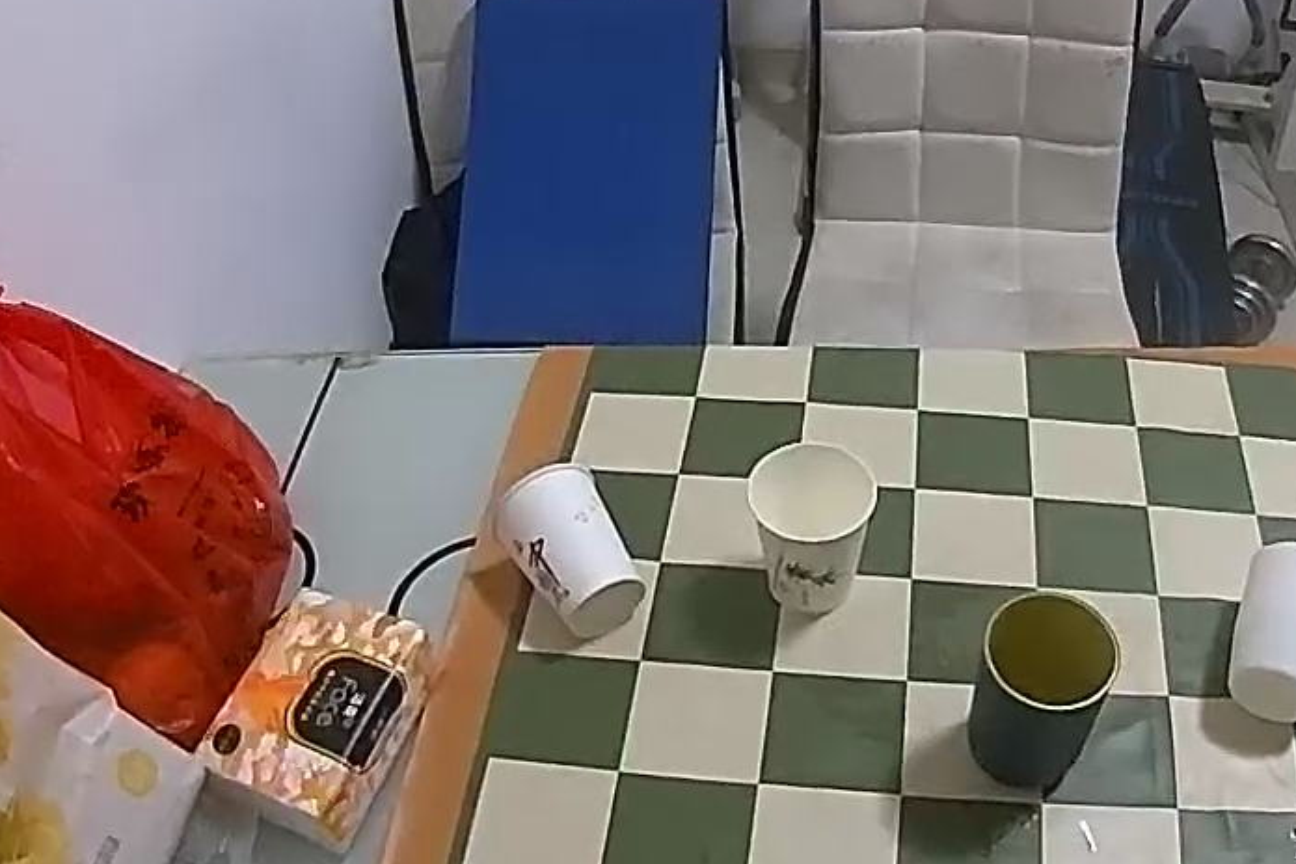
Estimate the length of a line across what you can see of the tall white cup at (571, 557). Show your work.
Physical span ≈ 10.7 cm
Edge pixels: (530, 475), (609, 631)
Span in the image = sqrt((609 - 530)^2 + (631 - 475)^2) = 175 px
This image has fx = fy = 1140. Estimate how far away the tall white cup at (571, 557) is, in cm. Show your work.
Distance = focal length * physical span / span in the image = 1140 * 10.7 / 175 = 69.7 cm
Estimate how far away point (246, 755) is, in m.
0.593
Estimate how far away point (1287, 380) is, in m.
0.840
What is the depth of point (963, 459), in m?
0.791
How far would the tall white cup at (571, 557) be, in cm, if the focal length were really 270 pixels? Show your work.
Distance = focal length * physical span / span in the image = 270 * 10.7 / 175 = 16.5 cm
